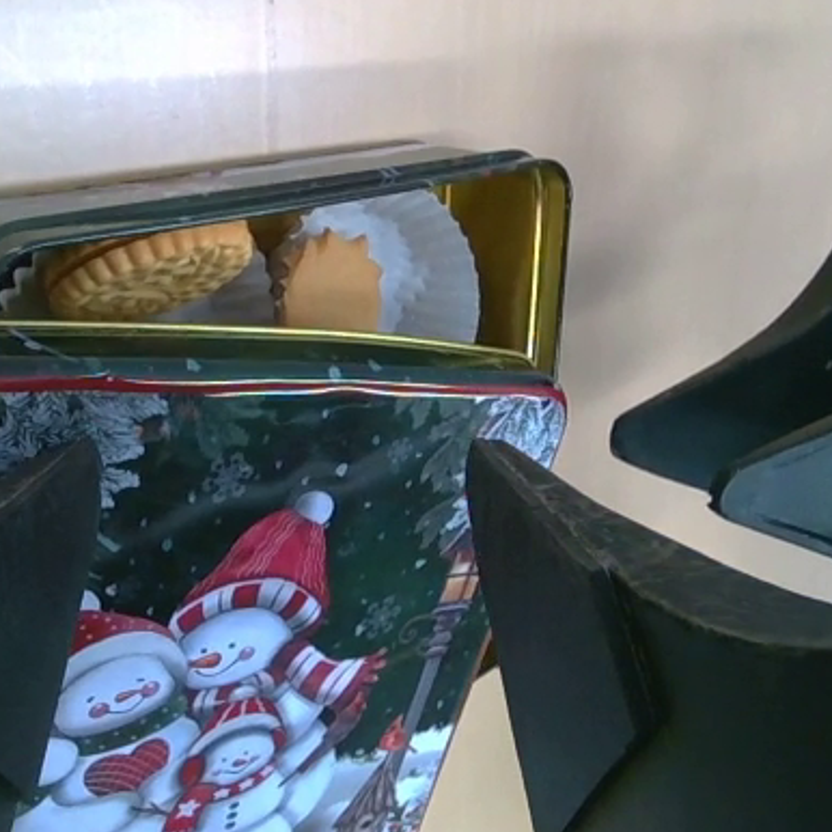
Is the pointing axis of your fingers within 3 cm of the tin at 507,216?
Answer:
no
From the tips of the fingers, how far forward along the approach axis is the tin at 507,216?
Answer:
10.9 cm
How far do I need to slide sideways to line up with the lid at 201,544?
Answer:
left 1.7 cm
